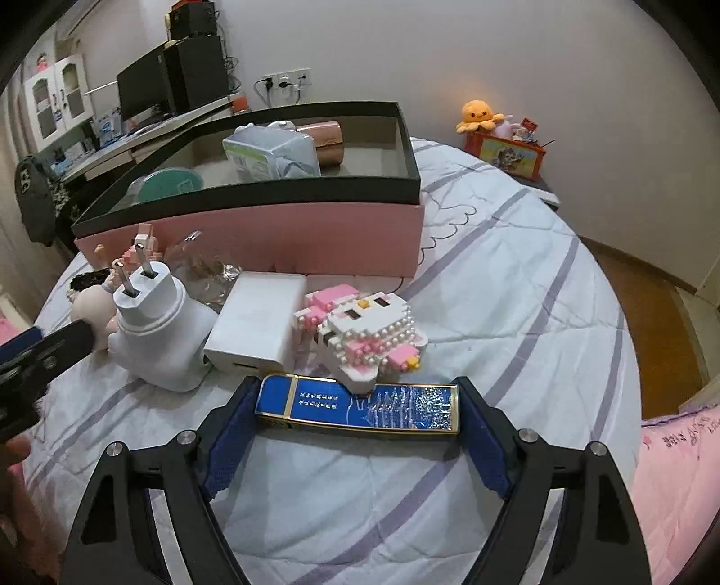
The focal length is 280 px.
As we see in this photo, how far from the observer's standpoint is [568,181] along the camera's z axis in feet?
3.368

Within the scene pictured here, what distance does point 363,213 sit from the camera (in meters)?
0.125

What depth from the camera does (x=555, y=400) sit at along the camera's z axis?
10.0 centimetres

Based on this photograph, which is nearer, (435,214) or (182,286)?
(182,286)

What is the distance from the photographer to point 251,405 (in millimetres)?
96

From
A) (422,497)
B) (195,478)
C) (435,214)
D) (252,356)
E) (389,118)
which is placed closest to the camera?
(195,478)

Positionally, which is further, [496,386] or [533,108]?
[533,108]

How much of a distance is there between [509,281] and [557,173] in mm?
1462

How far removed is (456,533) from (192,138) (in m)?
0.458

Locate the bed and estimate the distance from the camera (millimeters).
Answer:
[517,279], 149 millimeters

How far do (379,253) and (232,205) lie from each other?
8.1cm

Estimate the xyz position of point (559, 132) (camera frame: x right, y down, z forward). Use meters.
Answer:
(0.987, -0.850, 0.859)

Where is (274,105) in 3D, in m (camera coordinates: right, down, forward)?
(-0.397, -1.002, 1.054)

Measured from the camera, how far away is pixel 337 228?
133 millimetres

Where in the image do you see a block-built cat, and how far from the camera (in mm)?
(365, 330), 101 mm

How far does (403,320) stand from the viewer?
0.108 meters

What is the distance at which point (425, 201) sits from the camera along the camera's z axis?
20.3 centimetres

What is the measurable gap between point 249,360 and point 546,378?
13.6 cm

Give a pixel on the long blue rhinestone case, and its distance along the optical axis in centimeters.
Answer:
[360, 407], 9.8 centimeters

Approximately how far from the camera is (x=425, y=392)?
10.0 cm
